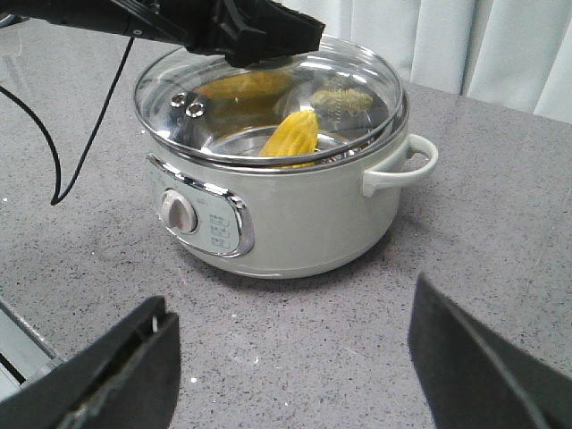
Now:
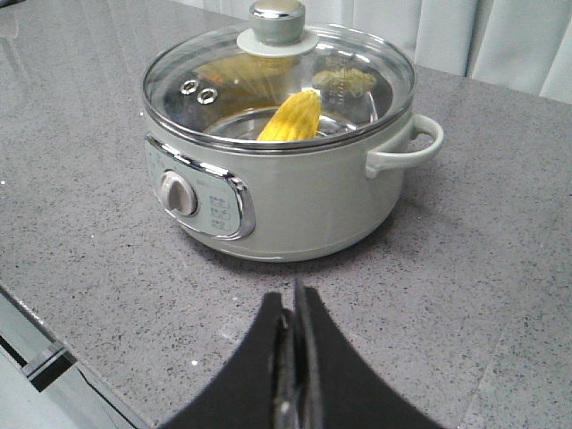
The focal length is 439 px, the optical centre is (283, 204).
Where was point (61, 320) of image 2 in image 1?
[61, 337]
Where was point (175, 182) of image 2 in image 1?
[176, 201]
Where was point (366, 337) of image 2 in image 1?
[364, 354]
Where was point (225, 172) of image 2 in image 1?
[225, 191]
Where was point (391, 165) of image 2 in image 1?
[387, 184]
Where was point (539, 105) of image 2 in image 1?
[533, 122]
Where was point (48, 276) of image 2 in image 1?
[49, 293]
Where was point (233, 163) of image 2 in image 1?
[233, 182]
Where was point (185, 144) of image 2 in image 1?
[186, 163]
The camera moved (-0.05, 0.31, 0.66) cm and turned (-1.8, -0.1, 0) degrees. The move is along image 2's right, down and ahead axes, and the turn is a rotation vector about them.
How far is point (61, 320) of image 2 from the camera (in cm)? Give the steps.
In image 1: (61, 337)
Lens distortion: small
With the camera's turn undone = (61, 337) rotated by (1.8, 0.1, 0) degrees = (64, 322)
Disparity in x = 64 - 61 = 3 px, too small to triangulate
Estimated depth ≈ 36.9 cm
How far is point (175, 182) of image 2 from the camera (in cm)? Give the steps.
In image 1: (176, 201)
Lens distortion: small
With the camera's turn undone = (176, 201) rotated by (1.8, 0.1, 0) degrees = (177, 187)
Disparity in y = 187 - 182 = 5 px, too small to triangulate
Estimated depth ≈ 34.6 cm
